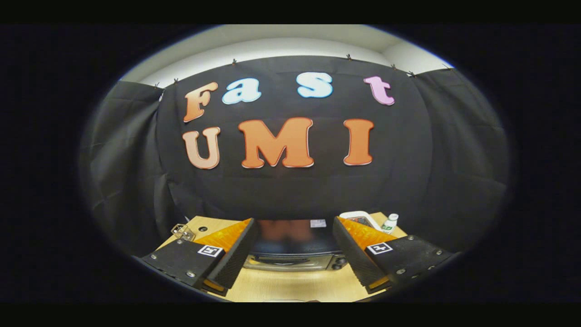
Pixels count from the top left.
front-most of the point at <315, 94>, the point at <270, 202>	the point at <315, 94>
camera-to-point at <311, 254> distance	391 mm
the point at <311, 254> to the point at <220, 108> straight line	987 mm
the point at <320, 151> depth value	815 mm
distance from camera to the point at <179, 192>	954 mm
distance from the point at <315, 94> to the point at <179, 192>	1310 mm
